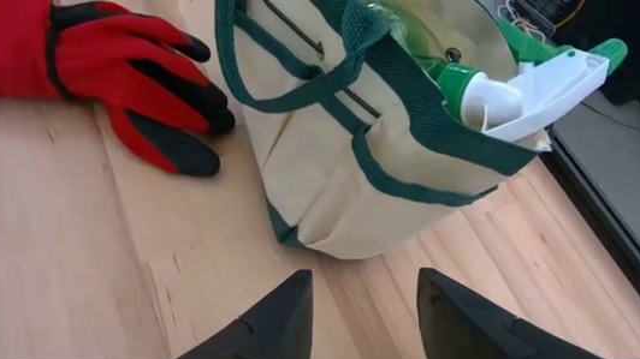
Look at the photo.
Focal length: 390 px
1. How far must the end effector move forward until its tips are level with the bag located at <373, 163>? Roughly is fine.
It's 10 cm.
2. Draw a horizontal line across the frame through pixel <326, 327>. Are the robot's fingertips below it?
No.
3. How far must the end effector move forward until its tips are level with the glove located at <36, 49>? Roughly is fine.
It's 18 cm.
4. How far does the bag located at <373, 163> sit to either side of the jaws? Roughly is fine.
My estimate is 1 cm right.
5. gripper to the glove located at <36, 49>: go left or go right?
Easy: left.
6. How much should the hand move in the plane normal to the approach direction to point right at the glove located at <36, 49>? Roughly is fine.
It's 20 cm left and 7 cm up.
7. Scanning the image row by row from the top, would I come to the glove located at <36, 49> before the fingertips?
Yes.
